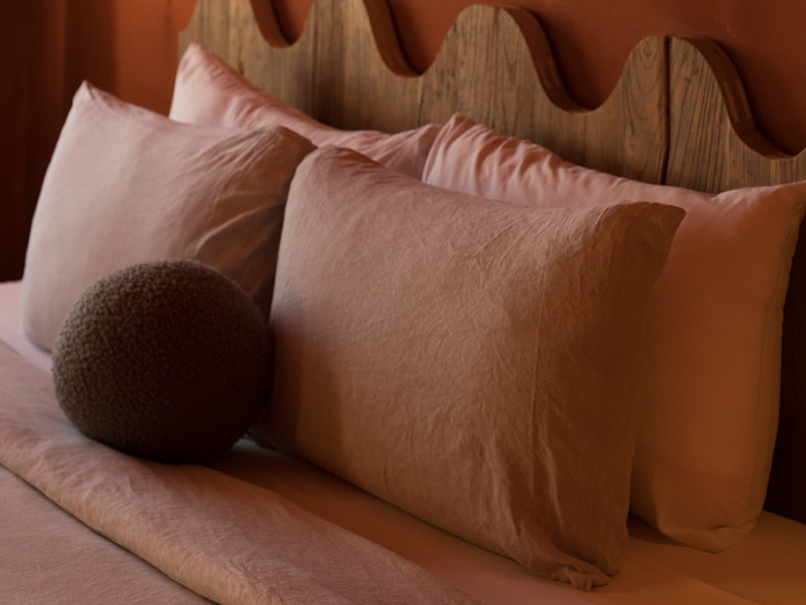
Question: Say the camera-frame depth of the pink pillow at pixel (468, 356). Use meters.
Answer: About 2.70 meters.

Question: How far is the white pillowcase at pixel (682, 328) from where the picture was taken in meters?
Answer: About 2.80 meters.

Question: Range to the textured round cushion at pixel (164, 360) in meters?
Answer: About 2.86 meters.

